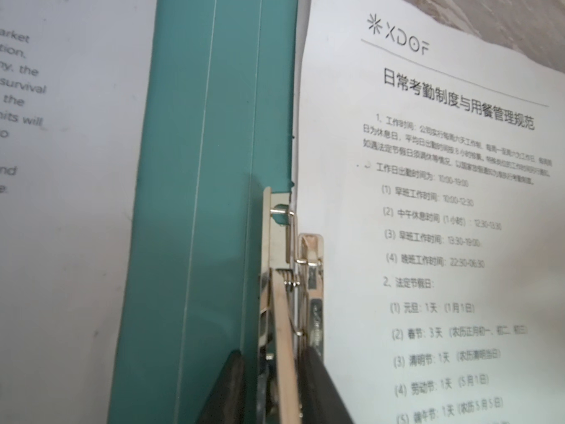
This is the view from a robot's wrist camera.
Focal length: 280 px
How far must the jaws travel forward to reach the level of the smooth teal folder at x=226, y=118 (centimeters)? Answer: 5.6 centimetres
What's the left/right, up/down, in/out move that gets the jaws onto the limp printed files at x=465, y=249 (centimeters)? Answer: 9.9 centimetres to the right, 0.5 centimetres up, 5.4 centimetres forward
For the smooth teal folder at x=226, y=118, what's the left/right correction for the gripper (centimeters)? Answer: 1.7 centimetres to the left
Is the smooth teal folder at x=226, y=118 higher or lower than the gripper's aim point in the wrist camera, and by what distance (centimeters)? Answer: 6.5 centimetres up
